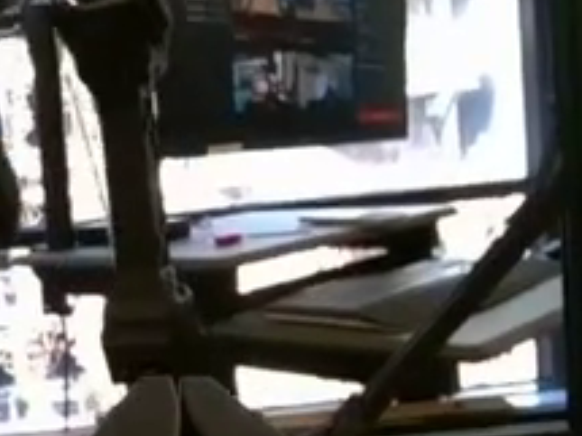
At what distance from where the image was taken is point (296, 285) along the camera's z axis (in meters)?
1.23

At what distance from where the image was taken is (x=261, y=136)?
4.297 feet

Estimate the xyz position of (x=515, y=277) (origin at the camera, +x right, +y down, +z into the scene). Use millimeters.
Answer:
(240, 68, 1053)

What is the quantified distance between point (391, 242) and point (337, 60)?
0.993ft

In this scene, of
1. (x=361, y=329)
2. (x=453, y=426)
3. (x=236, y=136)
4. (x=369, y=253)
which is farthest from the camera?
(x=369, y=253)

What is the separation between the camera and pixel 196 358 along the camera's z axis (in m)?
0.76

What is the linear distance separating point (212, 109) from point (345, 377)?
0.43 m

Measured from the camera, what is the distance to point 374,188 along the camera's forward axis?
11.592 feet

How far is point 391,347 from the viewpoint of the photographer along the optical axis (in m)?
0.93

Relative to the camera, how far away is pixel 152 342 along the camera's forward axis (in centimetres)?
72.3

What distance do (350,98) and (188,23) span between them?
1.301 feet

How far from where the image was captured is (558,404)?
85.8 cm

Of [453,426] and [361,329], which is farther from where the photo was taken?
[361,329]

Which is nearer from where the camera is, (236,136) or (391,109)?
(236,136)

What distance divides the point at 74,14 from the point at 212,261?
0.49m

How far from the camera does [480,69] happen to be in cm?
363.6

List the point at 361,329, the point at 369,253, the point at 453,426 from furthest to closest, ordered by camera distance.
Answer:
1. the point at 369,253
2. the point at 361,329
3. the point at 453,426

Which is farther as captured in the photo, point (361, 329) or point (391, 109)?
point (391, 109)

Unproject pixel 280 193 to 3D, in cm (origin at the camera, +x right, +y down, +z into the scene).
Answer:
(-5.7, -9.0, 339.7)

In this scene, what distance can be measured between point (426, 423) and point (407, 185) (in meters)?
2.79

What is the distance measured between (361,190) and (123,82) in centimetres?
282.9

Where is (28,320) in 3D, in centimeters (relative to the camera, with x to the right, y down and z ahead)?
(-99.6, 39.1, 321.4)

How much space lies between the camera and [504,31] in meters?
3.65
